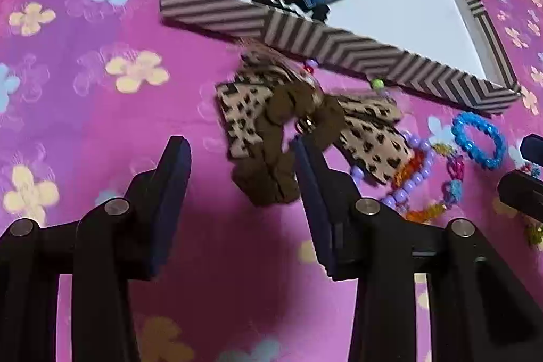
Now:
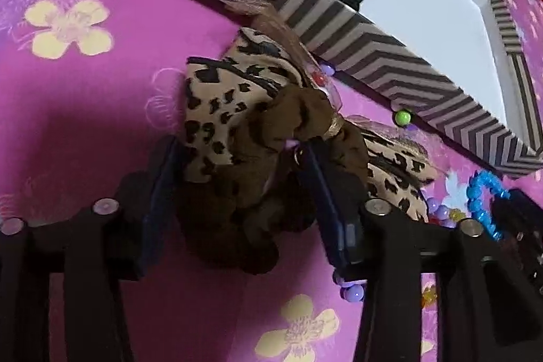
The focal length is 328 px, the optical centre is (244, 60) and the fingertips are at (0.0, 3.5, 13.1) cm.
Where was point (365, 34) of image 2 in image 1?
[324, 33]
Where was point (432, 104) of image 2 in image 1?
[391, 67]
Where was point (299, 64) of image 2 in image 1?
[286, 66]
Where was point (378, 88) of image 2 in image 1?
[350, 67]
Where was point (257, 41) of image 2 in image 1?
[254, 59]
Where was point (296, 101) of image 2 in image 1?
[286, 93]
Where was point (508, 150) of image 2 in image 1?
[474, 88]
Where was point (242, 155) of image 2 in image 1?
[263, 133]
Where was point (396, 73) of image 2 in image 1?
[357, 53]
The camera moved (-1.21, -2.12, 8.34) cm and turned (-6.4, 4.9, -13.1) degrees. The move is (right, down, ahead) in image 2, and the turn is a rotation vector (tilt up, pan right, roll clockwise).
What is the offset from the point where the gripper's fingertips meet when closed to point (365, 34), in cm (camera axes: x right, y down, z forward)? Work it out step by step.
Same point in image 1: (324, 33)
Lens distortion: small
Without the rotation = (324, 33) rotated by (6.4, -4.9, 13.1) degrees = (304, 12)
Parallax in x = 304 - 365 = -61 px
Pixels from centre = 304 - 244 = 60 px
Depth = (focal length * move right - pixels from centre * move ahead) / parallax = (328 * (-1.21) - 60 * 8.34) / (-61) = (-396.88 - 500.4) / (-61) = -897.28 / (-61) = 14.7 cm
Right of the camera ≈ 5.7 cm
Down from the camera ≈ -1.2 cm
From the fingertips = (right, down, depth) - fingertips = (5.7, -1.2, 14.7) - (0.0, 3.5, 13.1) = (5.7, -4.7, 1.6) cm
Would the fingertips close on that exact spot? no
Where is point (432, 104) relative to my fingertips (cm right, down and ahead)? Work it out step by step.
Same point in image 1: (391, 67)
Lens distortion: too large to triangulate
Depth ≈ 15.7 cm
Right of the camera ≈ 10.2 cm
Down from the camera ≈ 2.4 cm
From the fingertips = (right, down, depth) - fingertips = (10.2, 2.4, 15.7) - (0.0, 3.5, 13.1) = (10.2, -1.1, 2.6) cm
Would the fingertips close on that exact spot? no
